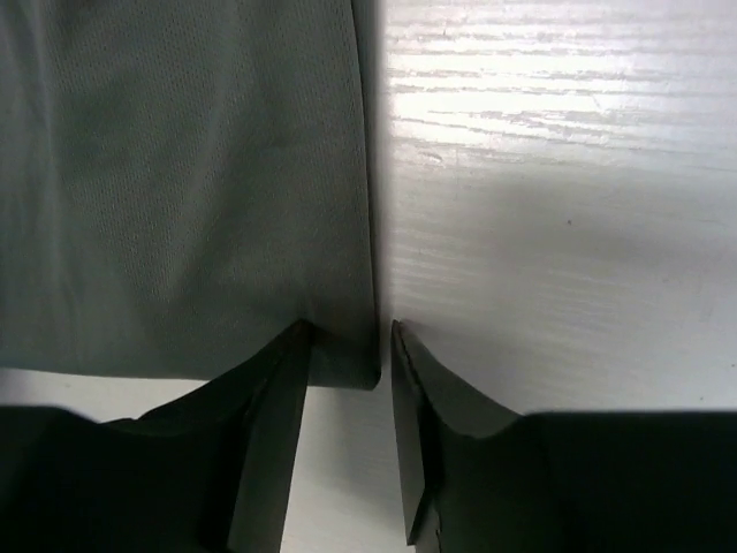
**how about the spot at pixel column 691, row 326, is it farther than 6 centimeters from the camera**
yes

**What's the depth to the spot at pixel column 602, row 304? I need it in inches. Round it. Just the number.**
5

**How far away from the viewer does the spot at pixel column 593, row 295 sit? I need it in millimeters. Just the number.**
130

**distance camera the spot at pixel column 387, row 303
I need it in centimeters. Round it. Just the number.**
15

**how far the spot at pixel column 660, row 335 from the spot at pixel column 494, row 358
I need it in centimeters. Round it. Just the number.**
5

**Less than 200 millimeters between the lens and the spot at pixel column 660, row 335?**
yes

